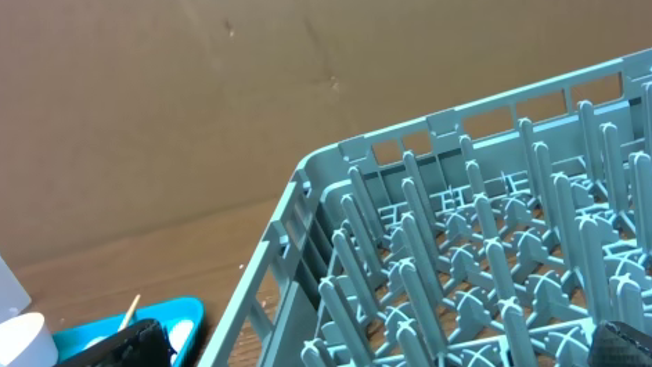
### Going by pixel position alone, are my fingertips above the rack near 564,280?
no

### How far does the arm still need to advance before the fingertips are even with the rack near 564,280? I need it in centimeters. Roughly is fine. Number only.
18

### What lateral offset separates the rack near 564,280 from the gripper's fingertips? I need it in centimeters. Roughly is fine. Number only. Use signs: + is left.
-13

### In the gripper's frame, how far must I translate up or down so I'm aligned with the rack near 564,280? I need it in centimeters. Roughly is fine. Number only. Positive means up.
-12

